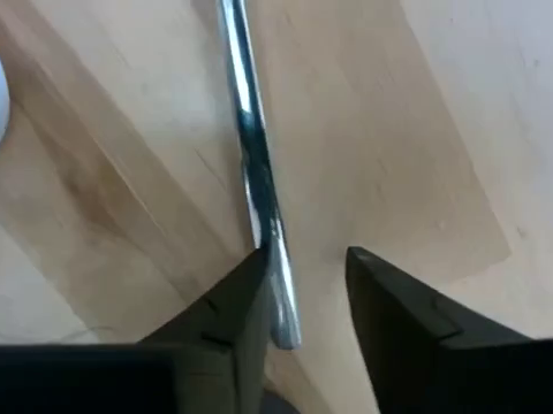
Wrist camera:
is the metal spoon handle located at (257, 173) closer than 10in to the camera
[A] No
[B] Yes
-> B
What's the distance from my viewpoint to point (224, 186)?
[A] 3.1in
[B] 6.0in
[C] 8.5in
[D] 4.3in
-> D
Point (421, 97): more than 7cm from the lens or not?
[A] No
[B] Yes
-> B
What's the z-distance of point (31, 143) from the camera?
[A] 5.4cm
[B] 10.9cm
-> B
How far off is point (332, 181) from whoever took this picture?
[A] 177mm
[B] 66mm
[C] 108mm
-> C
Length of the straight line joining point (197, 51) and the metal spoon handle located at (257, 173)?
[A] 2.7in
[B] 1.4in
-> B
